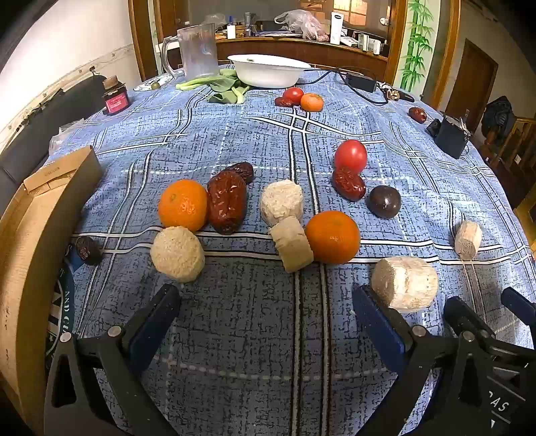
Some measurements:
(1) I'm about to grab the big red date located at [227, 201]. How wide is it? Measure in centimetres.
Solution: 2.5
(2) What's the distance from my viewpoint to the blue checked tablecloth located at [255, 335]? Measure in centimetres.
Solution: 9.8
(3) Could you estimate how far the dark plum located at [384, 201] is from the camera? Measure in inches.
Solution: 5.3
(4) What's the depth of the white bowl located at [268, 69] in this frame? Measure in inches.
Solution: 10.2
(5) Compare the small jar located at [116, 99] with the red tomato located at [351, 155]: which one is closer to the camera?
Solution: red tomato
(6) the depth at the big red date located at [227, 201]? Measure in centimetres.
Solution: 12.4
